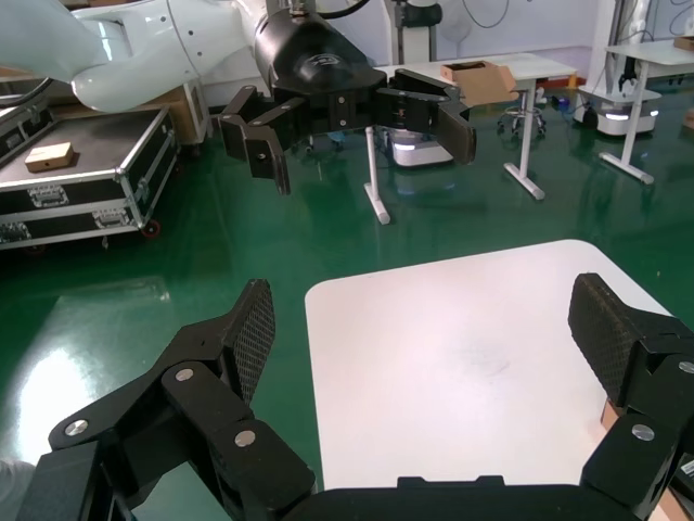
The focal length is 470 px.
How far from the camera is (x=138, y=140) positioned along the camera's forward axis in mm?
2673

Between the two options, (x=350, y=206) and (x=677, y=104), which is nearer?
(x=350, y=206)

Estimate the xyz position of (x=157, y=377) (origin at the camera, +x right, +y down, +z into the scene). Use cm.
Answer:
(-4.0, 2.5, 10.6)

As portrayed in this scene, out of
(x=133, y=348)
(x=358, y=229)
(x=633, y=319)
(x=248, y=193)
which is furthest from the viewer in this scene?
(x=248, y=193)

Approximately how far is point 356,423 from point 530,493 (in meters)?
0.600

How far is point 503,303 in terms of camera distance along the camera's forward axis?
811 millimetres

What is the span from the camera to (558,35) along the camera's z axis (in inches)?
154.86

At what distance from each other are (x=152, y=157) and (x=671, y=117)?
396.2 centimetres

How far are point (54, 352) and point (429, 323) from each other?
5.838ft

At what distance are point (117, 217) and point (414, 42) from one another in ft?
7.443

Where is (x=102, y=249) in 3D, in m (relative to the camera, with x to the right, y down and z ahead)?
(-1.309, -0.060, 2.673)

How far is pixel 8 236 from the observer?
2371 millimetres

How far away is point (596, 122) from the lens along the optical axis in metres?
3.494

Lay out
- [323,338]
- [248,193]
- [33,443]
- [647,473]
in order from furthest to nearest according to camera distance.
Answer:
[248,193], [33,443], [323,338], [647,473]

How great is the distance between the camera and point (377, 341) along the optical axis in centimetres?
76.3

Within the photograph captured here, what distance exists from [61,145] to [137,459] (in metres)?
2.883

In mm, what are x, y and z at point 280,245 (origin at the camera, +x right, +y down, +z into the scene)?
(-342, -76, 2523)

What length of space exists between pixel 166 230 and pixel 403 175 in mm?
1513

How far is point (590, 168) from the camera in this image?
2.990 meters

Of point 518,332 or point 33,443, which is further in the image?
point 33,443

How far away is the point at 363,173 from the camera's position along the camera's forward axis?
325.7cm

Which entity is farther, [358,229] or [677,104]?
[677,104]

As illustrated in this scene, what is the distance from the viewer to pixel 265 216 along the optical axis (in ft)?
9.293
